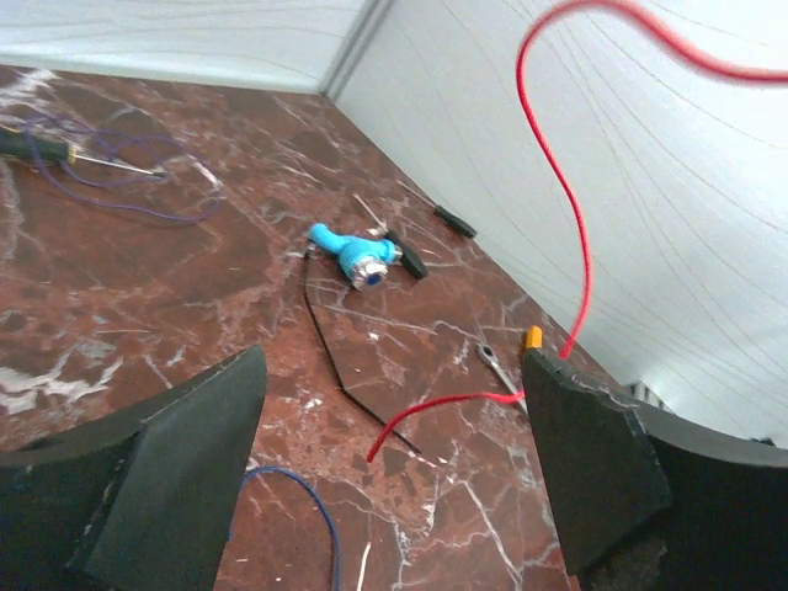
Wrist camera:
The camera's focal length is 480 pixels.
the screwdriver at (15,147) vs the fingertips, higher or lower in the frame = higher
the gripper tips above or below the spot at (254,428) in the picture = above
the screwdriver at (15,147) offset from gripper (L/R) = 27cm to the left
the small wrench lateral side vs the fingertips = right
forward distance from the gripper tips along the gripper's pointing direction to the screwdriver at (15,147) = 22cm
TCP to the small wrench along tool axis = 22cm
